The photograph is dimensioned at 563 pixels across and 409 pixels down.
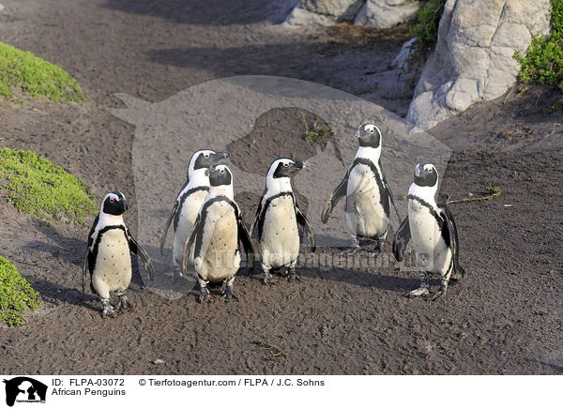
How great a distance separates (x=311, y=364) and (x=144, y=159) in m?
4.94

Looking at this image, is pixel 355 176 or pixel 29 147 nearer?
pixel 355 176

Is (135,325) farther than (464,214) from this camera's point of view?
No

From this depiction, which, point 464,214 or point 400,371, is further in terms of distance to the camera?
point 464,214

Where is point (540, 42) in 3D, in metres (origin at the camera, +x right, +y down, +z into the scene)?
(3.71, -2.31, 9.27)

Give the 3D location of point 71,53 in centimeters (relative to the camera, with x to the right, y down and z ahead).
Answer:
(-426, -306, 1316)

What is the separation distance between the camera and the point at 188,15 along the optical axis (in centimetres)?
1619

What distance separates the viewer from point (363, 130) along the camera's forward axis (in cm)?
611

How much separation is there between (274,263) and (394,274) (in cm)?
113

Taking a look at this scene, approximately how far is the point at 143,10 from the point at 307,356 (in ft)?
45.5

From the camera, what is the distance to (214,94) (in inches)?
435

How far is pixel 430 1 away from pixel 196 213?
905cm

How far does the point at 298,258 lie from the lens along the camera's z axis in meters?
6.35

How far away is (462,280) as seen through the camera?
5766 millimetres

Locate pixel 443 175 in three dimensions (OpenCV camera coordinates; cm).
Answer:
(205, -36, 819)

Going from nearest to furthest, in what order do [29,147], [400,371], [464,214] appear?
1. [400,371]
2. [464,214]
3. [29,147]

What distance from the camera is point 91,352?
15.8 feet

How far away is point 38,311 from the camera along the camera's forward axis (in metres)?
5.32

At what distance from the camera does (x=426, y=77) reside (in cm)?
1003

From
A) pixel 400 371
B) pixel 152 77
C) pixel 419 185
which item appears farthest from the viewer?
pixel 152 77

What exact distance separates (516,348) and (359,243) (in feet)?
7.72

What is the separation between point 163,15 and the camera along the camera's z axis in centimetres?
1630

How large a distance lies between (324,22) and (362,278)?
9738mm
